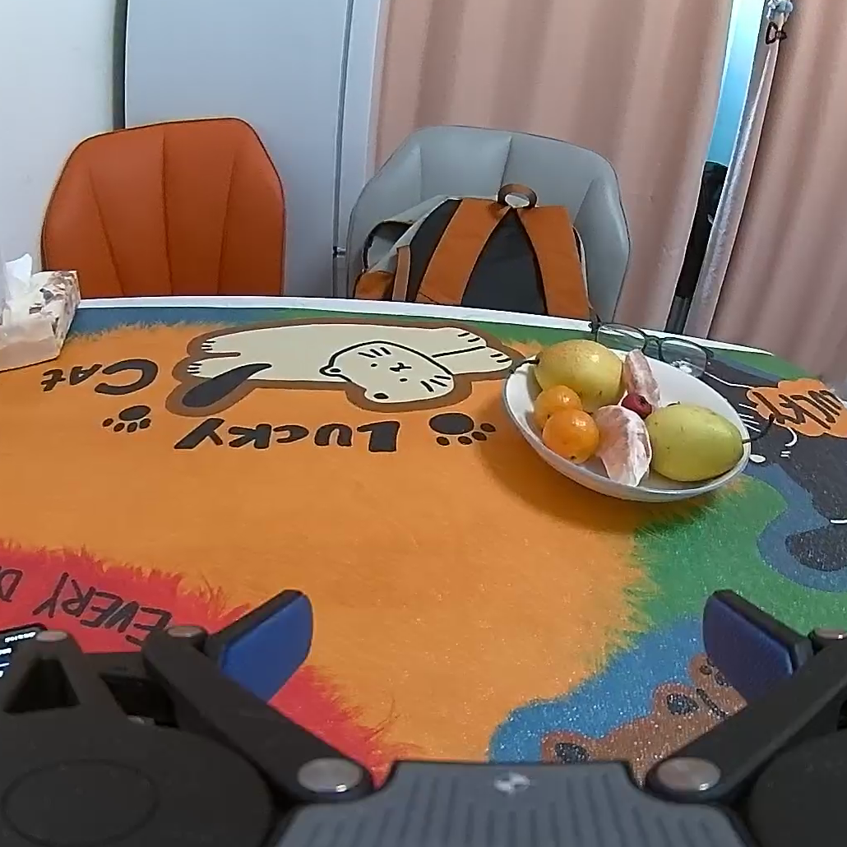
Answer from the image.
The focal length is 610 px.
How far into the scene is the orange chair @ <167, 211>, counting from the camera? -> 97.1 cm
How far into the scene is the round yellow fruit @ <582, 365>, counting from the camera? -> 49.7 cm
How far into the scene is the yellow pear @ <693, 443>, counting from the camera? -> 43.7 cm
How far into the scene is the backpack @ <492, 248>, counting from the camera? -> 90.5 cm
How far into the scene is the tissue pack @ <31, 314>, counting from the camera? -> 46.7 cm
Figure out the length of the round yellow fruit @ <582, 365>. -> 7.6 cm
